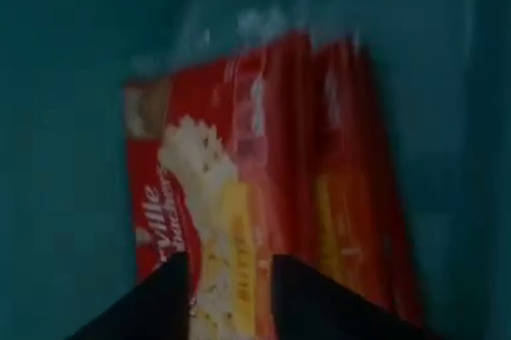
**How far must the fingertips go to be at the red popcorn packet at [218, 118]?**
2.9 in

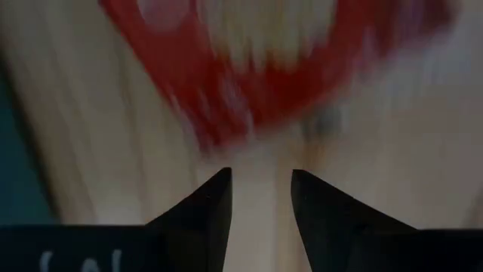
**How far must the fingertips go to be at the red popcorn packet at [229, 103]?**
1.5 in

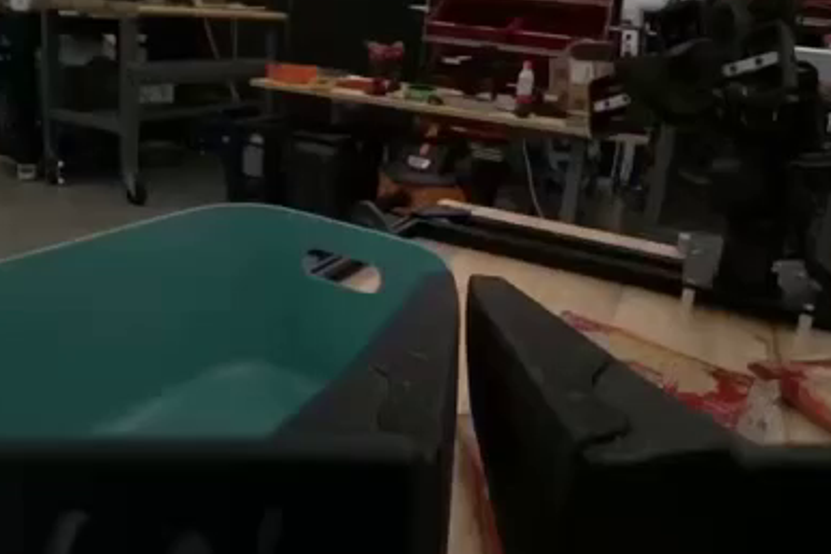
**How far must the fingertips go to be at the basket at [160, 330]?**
14.7 in

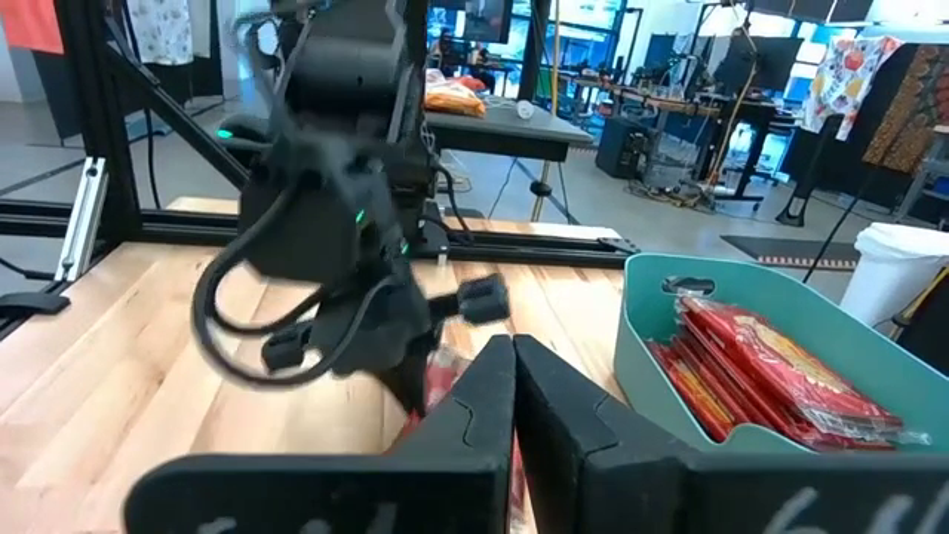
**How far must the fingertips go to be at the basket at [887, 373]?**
16.3 in

